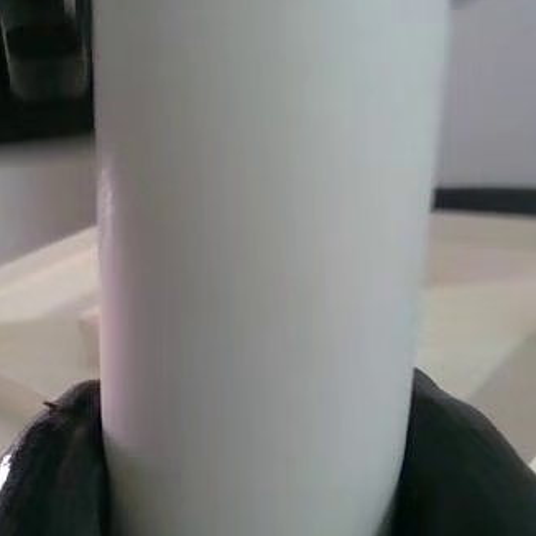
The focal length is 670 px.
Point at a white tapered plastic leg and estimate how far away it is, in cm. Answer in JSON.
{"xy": [270, 84], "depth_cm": 6.0}
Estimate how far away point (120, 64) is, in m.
0.064
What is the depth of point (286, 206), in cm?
6.1
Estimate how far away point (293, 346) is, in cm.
6.3
